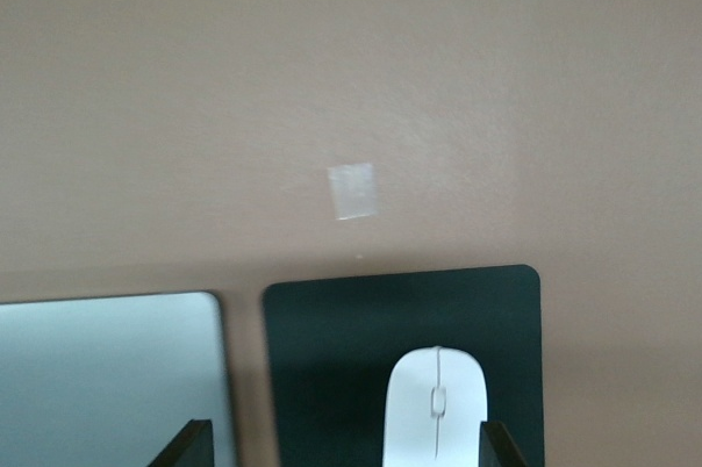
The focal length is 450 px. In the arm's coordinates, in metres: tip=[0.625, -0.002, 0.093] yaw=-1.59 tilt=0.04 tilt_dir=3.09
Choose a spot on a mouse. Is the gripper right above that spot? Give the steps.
Mouse: at (434, 438)
Going straight down, the gripper lands at: (358, 345)
Error right in the image ≈ 0.043 m
Error up in the image ≈ -0.054 m
Image right, in the arm's axes = (cos(yaw), sin(yaw)) = (cos(-1.59), sin(-1.59)) = (-0.019, -1.000)
Image up, in the arm's axes = (-sin(yaw), cos(yaw)) = (1.000, -0.019)
Move = error right × image right + error up × image up = 0.043 × (-0.019, -1.000) + (-0.054) × (1.000, -0.019) = (-0.055, -0.042) m
Goal = tip + move = (0.625, -0.002) + (-0.055, -0.042) = (0.570, -0.044) m
Length of the move = √((-0.055)² + (-0.042)²) = 0.069 m
Lined up (within 0.02 m)? 0.069 ≥ 0.02, so no
